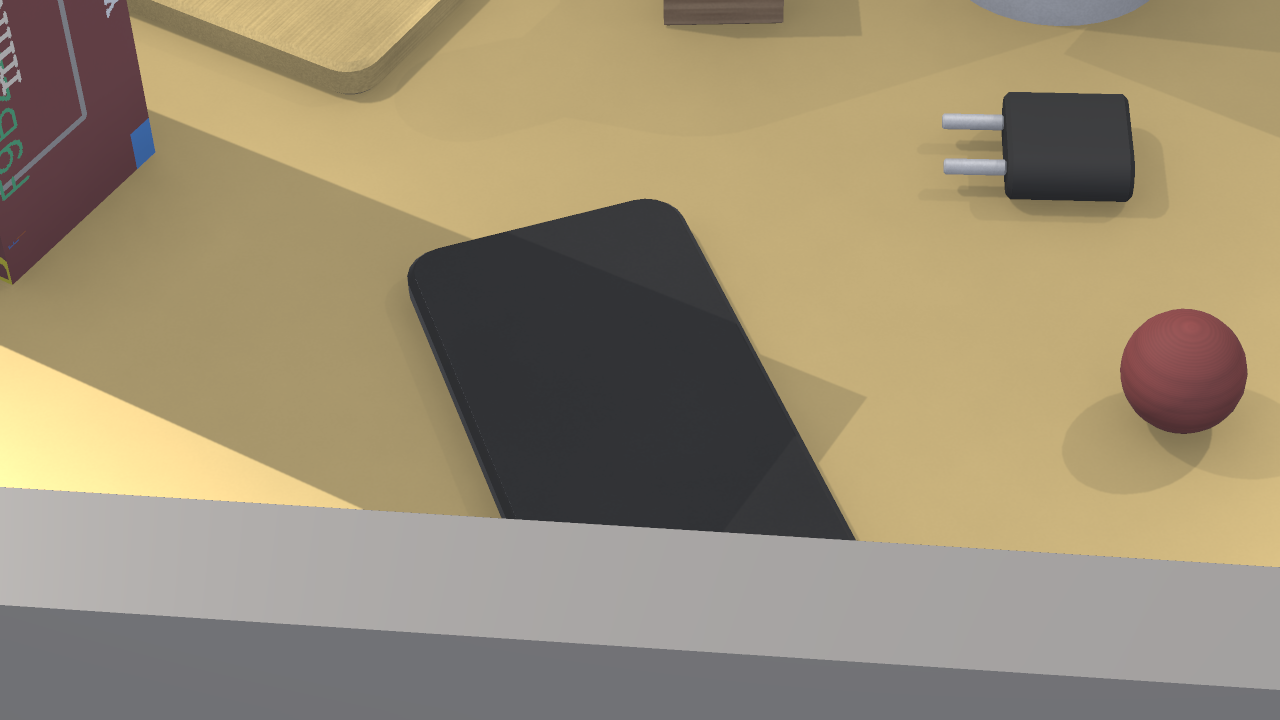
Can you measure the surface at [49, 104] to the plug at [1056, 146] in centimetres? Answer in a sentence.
As the crow flies, the surface at [49, 104] to the plug at [1056, 146] is 27 cm.
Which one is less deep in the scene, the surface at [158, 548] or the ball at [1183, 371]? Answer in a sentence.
In this photo, of the surface at [158, 548] and the ball at [1183, 371], the one closer to the camera is the surface at [158, 548].
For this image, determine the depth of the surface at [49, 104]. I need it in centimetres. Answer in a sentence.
Looking through the camera, the surface at [49, 104] is about 72 cm away.
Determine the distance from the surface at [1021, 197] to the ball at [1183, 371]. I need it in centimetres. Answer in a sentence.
Going straight from the surface at [1021, 197] to the ball at [1183, 371] covers 10 cm.
